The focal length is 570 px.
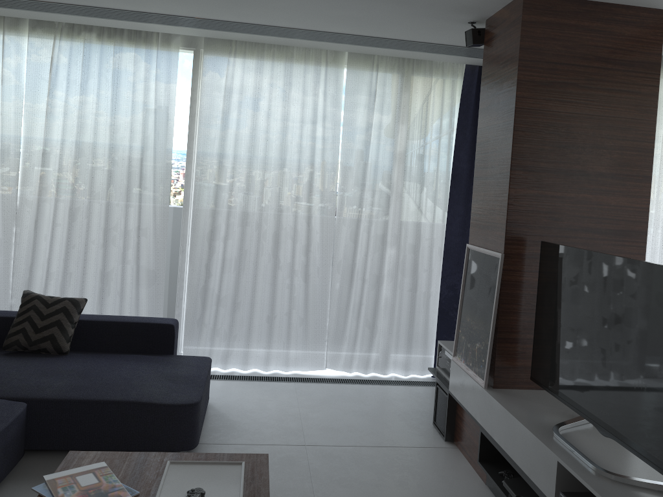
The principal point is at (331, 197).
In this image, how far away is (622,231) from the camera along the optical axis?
119 inches

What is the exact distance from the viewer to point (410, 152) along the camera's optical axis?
15.2 ft

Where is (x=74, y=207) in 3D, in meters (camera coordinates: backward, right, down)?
(-4.31, -1.93, 0.07)

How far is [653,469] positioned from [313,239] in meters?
2.83

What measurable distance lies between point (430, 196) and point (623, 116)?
1.84m

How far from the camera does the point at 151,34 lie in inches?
171

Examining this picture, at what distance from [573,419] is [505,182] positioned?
45.8 inches

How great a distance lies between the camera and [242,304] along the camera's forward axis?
4.48m

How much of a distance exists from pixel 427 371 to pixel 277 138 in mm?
2251

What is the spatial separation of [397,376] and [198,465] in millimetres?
2619

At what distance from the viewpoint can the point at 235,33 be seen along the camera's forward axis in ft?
13.7

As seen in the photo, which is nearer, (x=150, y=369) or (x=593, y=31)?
(x=593, y=31)

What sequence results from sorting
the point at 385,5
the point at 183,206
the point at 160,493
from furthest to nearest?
the point at 183,206 > the point at 385,5 > the point at 160,493

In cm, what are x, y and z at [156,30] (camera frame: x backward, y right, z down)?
(-424, -130, -124)

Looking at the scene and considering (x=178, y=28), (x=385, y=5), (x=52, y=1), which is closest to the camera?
(x=385, y=5)

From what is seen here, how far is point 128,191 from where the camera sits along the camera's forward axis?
4370 mm

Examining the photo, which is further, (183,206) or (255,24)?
(183,206)

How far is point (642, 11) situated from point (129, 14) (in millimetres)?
3126

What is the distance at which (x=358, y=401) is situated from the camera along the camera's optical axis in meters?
4.01

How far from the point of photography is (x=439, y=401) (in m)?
3.60

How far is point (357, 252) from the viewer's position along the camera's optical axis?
14.9 feet

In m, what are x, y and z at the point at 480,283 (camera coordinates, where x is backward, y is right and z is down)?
(-3.18, 0.83, 0.48)

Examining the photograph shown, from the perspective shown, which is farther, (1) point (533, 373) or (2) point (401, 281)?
(2) point (401, 281)
